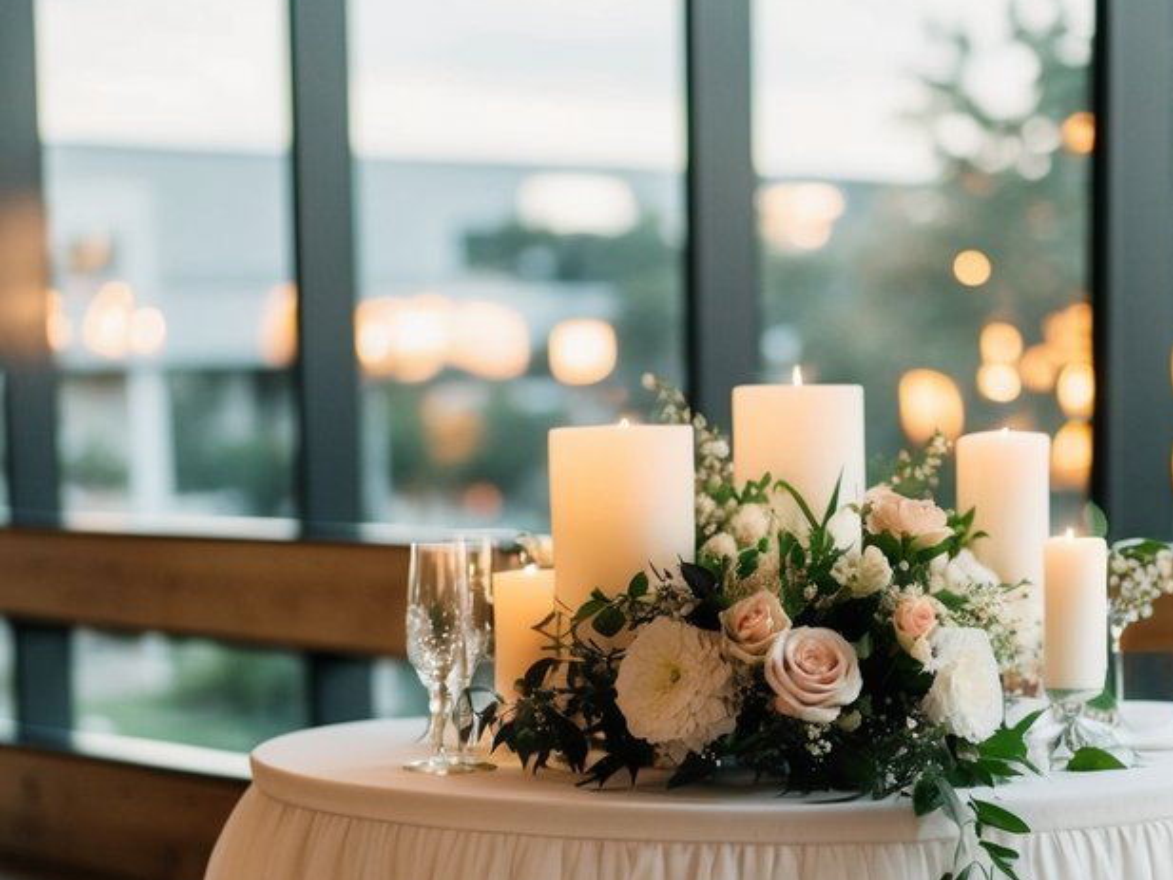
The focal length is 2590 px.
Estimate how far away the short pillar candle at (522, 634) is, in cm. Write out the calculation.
Opposite edges: (512, 570), (512, 700)
Actual size ≈ 12.3 cm
Apparent size = 700 − 570 = 130 px
Depth = focal length × actual size / apparent size = 2590 × 12.3 / 130 = 245.1 cm
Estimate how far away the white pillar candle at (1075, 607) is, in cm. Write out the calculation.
Opposite edges: (1074, 535), (1074, 695)
Actual size ≈ 15.3 cm
Apparent size = 695 − 535 = 160 px
Depth = focal length × actual size / apparent size = 2590 × 15.3 / 160 = 247.7 cm
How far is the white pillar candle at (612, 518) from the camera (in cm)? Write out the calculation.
Opposite edges: (570, 427), (570, 613)
Actual size ≈ 16.5 cm
Apparent size = 613 − 427 = 186 px
Depth = focal length × actual size / apparent size = 2590 × 16.5 / 186 = 229.8 cm
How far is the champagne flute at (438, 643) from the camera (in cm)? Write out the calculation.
Opposite edges: (438, 541), (438, 773)
Actual size ≈ 21.7 cm
Apparent size = 773 − 541 = 232 px
Depth = focal length × actual size / apparent size = 2590 × 21.7 / 232 = 242.3 cm
